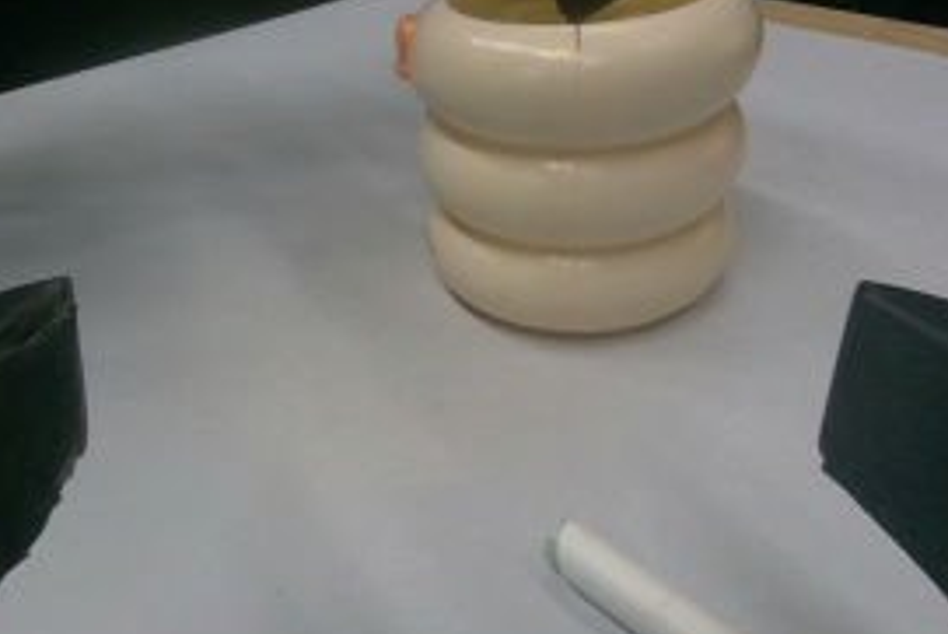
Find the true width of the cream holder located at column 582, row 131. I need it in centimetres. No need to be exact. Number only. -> 9
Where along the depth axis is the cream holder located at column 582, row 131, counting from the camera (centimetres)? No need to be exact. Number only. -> 20
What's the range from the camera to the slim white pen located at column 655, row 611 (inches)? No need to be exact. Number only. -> 6
